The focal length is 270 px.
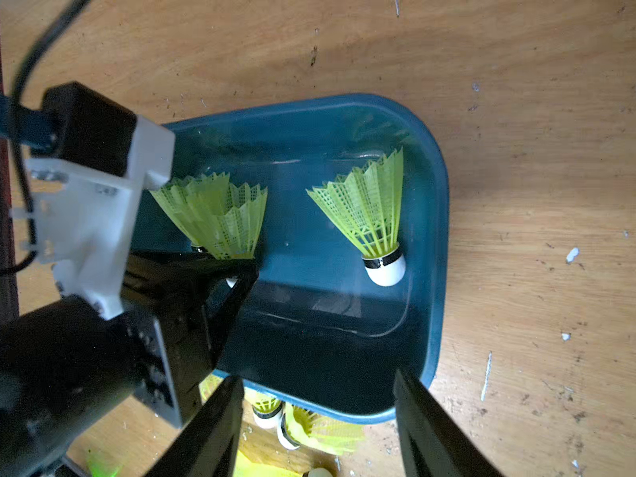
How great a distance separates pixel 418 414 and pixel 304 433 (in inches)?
6.82

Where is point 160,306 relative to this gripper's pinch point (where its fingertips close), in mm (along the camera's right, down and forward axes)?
(-67, -22, 20)

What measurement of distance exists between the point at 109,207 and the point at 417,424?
143 mm

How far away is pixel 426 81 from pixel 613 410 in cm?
20.9

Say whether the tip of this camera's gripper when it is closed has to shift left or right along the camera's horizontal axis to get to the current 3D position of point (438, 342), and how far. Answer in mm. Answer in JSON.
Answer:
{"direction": "right", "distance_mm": 58}

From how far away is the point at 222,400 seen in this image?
0.274 feet

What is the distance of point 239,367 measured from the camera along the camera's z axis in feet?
0.618

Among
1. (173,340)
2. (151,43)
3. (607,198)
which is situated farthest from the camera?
(151,43)

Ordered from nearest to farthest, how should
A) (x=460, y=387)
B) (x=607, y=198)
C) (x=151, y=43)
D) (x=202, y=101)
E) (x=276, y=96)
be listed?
(x=607, y=198) → (x=460, y=387) → (x=276, y=96) → (x=202, y=101) → (x=151, y=43)

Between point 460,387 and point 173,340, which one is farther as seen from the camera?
point 460,387

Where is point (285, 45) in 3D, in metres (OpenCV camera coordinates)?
(-0.027, -0.146, 0.215)

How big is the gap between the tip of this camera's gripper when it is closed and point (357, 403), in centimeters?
7.3

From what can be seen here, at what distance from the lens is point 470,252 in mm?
176

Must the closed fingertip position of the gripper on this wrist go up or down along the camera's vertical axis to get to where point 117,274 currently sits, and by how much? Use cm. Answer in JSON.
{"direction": "up", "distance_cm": 3.5}

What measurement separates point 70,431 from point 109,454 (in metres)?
0.397

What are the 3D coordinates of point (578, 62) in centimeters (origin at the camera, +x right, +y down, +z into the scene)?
(14.1, -8.9, 14.9)

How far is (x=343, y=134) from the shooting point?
0.173m

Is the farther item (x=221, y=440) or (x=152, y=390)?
(x=152, y=390)

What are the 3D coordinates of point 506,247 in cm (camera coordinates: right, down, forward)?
(11.5, 0.5, 16.8)

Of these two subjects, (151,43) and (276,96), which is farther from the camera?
(151,43)

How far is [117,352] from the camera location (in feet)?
0.382

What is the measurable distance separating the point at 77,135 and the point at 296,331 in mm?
180

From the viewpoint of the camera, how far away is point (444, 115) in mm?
175

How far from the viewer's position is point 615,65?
143 mm

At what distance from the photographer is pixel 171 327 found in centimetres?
11.8

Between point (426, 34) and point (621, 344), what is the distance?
0.666 feet

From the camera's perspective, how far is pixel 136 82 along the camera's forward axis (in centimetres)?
29.1
